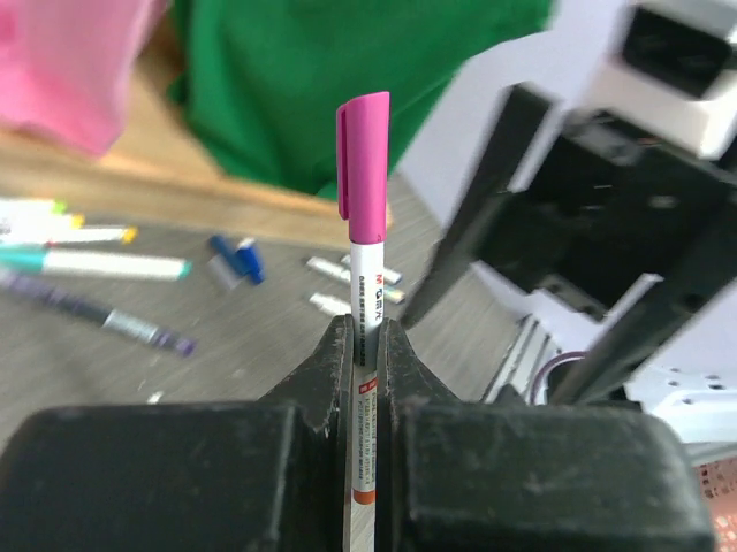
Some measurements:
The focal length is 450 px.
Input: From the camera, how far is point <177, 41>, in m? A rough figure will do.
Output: Looks like 0.44 meters.
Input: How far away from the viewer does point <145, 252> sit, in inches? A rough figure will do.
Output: Around 13 inches.
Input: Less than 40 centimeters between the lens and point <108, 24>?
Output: yes
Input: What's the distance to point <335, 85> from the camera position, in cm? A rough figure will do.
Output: 36 centimeters from the camera.
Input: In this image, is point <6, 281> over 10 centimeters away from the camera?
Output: yes
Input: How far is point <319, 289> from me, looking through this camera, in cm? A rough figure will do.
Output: 44 centimeters.
